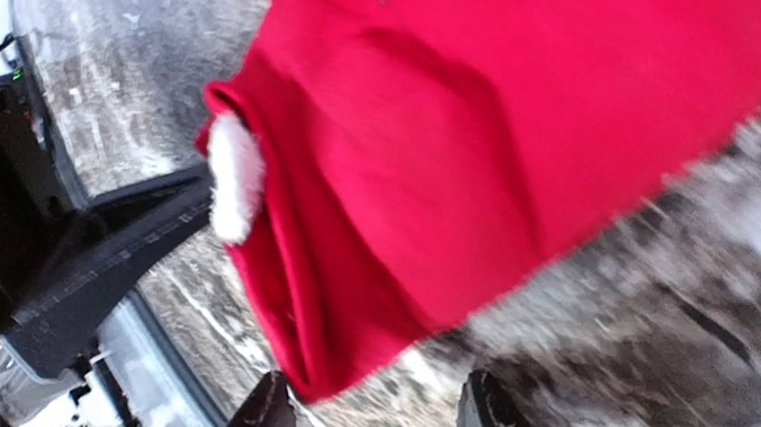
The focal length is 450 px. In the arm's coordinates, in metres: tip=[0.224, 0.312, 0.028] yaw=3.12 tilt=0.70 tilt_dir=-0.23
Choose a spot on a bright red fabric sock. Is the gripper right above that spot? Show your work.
Bright red fabric sock: pixel (470, 83)
Spot straight below the gripper: (410, 347)
Error right in the picture ~ 0.006 m
Error up in the picture ~ 0.052 m
Picture right, in the arm's axes = (cos(yaw), sin(yaw)) = (cos(3.12), sin(3.12)) = (-1.000, 0.022)
Picture up, in the arm's axes = (-sin(yaw), cos(yaw)) = (-0.022, -1.000)
Move = error right * picture right + error up * picture up = 0.006 * (-1.000, 0.022) + 0.052 * (-0.022, -1.000) = (-0.007, -0.052) m
Target = tip + move = (0.224, 0.312) + (-0.007, -0.052) = (0.217, 0.260) m
Distance to move = sqrt((-0.007)**2 + (-0.052)**2) = 0.052 m
Lined up (within 0.02 m)? 0.052 >= 0.02, so no
